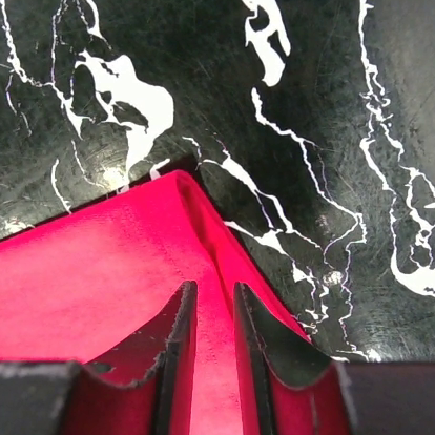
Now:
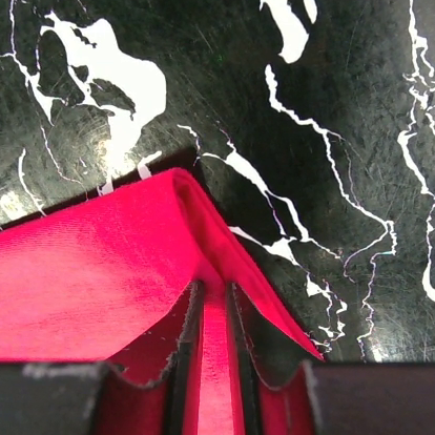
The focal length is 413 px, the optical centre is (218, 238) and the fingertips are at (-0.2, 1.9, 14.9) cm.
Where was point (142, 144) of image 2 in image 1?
[154, 153]
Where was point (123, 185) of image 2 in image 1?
[136, 185]
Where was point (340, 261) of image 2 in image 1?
[320, 249]
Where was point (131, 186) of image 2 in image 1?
[143, 186]
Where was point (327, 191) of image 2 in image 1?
[306, 189]
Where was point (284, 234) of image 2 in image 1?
[272, 227]
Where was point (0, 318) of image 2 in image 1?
[28, 307]
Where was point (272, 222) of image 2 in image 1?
[261, 216]
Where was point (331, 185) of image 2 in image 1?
[309, 184]
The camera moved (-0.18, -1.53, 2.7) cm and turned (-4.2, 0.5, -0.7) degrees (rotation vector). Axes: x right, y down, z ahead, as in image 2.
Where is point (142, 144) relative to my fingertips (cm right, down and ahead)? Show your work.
Match in image 1: (154, 153)
Lens distortion: small
Corrected for the turn = (154, 153) rotated by (4.2, -0.5, 0.7) degrees = (150, 120)
Shift in y = 120 - 144 = -24 px
Pixels from centre = 120 - 238 = -118 px
Depth = (focal length * move down - pixels from centre * move ahead) / shift = (413 * (-1.53) - (-118) * 2.7) / (-24) = (-631.89 - (-318.6)) / (-24) = -313.29 / (-24) = 13.1 cm
Right of the camera = (x - centre x) * depth / focal length = (142 - 218) * 13.1 / 413 = -2.4 cm
Down from the camera = (y - centre y) * depth / focal length = (144 - 238) * 13.1 / 413 = -3.0 cm
Offset = (right, down, depth) - fingertips = (-2.4, -3.0, 13.1) - (-0.2, 1.9, 14.9) = (-2.2, -4.9, -1.8) cm
Between the fingers? no
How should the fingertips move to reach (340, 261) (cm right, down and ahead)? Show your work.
Match in image 1: (320, 249)
Lens distortion: small
Corrected for the turn = (320, 249) rotated by (4.2, -0.5, 0.7) degrees = (316, 220)
Shift in y = 220 - 261 = -41 px
Pixels from centre = 220 - 238 = -18 px
Depth = (focal length * move down - pixels from centre * move ahead) / shift = (413 * (-1.53) - (-18) * 2.7) / (-41) = (-631.89 - (-48.6)) / (-41) = -583.29 / (-41) = 14.2 cm
Right of the camera = (x - centre x) * depth / focal length = (340 - 218) * 14.2 / 413 = 4.2 cm
Down from the camera = (y - centre y) * depth / focal length = (261 - 238) * 14.2 / 413 = 0.8 cm
Offset = (right, down, depth) - fingertips = (4.2, 0.8, 14.2) - (-0.2, 1.9, 14.9) = (4.4, -1.1, -0.7) cm
Between the fingers? maybe
